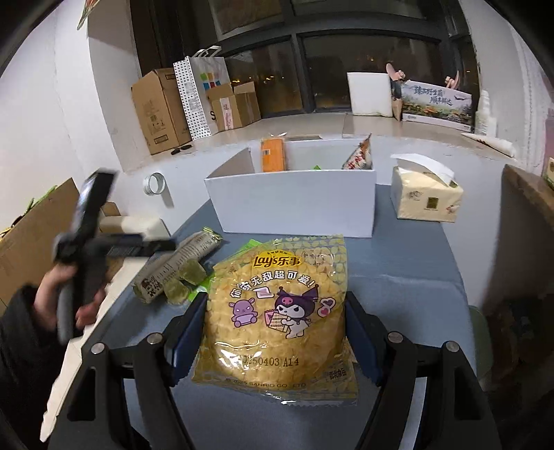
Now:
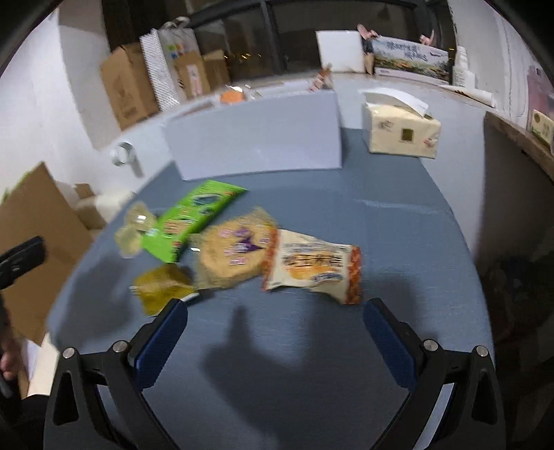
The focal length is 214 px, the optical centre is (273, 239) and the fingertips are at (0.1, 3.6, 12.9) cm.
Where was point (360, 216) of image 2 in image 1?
[387, 293]
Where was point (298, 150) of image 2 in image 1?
[335, 220]
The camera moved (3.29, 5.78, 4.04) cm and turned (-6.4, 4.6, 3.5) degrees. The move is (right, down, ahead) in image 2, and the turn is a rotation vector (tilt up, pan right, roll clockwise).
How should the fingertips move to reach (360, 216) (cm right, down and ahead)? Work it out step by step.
Same point in image 1: (387, 293)
Lens distortion: too large to triangulate
Depth by eye ≈ 22.0 cm
Right of the camera ≈ 9.6 cm
Down from the camera ≈ -2.6 cm
From the fingertips = (right, down, depth) − fingertips = (9.6, -2.6, 22.0) − (0.1, 3.6, 12.9) = (9.5, -6.2, 9.1) cm
Is that point where the fingertips would close? no
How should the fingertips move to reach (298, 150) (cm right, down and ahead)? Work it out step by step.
Same point in image 1: (335, 220)
Lens distortion: too large to triangulate
Depth by eye ≈ 28.8 cm
Right of the camera ≈ 3.7 cm
Down from the camera ≈ -13.0 cm
From the fingertips = (right, down, depth) − fingertips = (3.7, -13.0, 28.8) − (0.1, 3.6, 12.9) = (3.6, -16.6, 15.9) cm
Is that point where the fingertips would close? no
